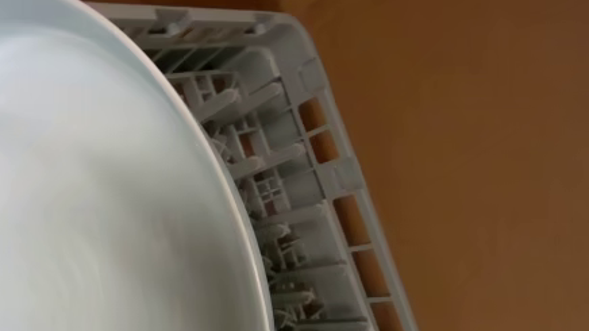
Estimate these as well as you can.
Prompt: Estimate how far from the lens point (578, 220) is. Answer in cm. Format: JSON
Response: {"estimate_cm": 38.6}

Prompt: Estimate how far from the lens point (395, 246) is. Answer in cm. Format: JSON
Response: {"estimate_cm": 48.1}

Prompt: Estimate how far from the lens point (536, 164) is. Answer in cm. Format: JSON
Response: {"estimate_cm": 40.1}

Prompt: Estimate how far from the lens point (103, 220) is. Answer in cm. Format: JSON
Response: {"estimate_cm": 13.0}

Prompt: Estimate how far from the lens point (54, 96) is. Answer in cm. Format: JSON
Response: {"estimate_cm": 12.7}

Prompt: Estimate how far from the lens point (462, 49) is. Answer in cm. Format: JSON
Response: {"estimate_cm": 43.2}

